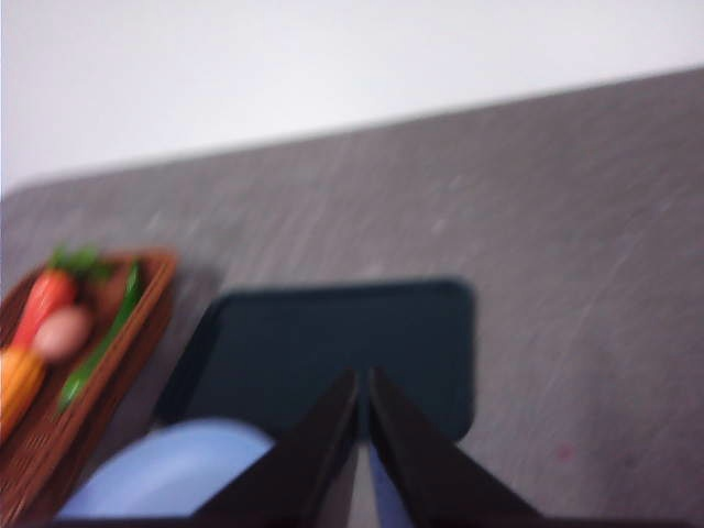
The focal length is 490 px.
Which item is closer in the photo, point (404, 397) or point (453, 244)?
point (404, 397)

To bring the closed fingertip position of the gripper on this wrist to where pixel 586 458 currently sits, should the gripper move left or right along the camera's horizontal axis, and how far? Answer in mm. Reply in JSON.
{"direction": "right", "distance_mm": 142}

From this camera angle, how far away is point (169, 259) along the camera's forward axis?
496mm

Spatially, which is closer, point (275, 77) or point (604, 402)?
point (604, 402)

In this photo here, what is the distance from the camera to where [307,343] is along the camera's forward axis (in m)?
0.44

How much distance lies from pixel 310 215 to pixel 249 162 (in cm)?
21.5

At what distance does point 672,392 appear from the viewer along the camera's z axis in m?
0.33

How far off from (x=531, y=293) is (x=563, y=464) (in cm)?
15.1

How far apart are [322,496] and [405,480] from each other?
0.01 metres

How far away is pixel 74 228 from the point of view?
2.441 ft

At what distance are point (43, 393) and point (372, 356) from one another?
0.33 m

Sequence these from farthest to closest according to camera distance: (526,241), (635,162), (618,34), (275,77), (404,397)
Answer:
(275,77) → (618,34) → (635,162) → (526,241) → (404,397)

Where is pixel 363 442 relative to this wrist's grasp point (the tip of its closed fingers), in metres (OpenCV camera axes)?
(0.001, 0.101, 0.235)

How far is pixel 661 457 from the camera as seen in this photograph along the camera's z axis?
30.3 centimetres

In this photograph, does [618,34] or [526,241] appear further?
[618,34]

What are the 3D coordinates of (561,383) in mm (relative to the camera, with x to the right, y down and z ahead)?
(144, 87, 357)

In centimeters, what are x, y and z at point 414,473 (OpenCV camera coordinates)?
(0.8, 3.1, 7.4)

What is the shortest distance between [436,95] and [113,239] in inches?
19.38

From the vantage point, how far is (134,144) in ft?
2.79

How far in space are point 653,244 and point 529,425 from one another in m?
0.21

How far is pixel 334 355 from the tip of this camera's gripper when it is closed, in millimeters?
307

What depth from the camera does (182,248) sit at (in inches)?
24.54

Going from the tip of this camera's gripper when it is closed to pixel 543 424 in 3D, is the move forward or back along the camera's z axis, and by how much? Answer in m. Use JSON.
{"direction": "forward", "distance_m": 0.215}

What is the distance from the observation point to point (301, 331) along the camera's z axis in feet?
1.49

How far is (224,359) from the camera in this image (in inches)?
17.94

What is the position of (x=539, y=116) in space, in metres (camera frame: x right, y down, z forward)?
(0.228, -0.187, 0.636)

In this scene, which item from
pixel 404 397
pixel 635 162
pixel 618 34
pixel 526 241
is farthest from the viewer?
pixel 618 34
